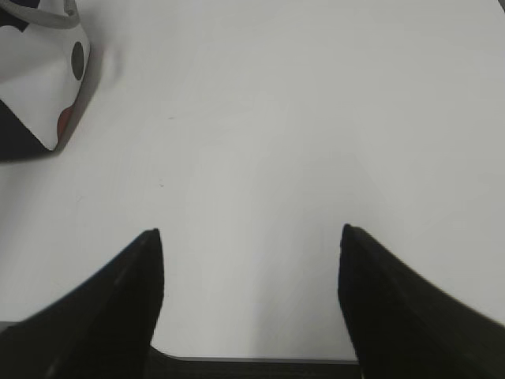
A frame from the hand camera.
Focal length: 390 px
Prompt: How far ahead of the fingertips is the grey strap at column 30, row 15, measured along the gripper's pointing direction?
Response: Approximately 12.7 in

Prompt: From the jaws, how far left or right is the grey strap at column 30, row 15?
Response: Left by 8.3 in

Prompt: Along the gripper's pointing direction, would the bag at column 44, row 43 lie beyond a 20 in advance?
Response: No

Prompt: Please say whether the bag at column 44, row 43 lies to the right of the robot's hand.
Response: No

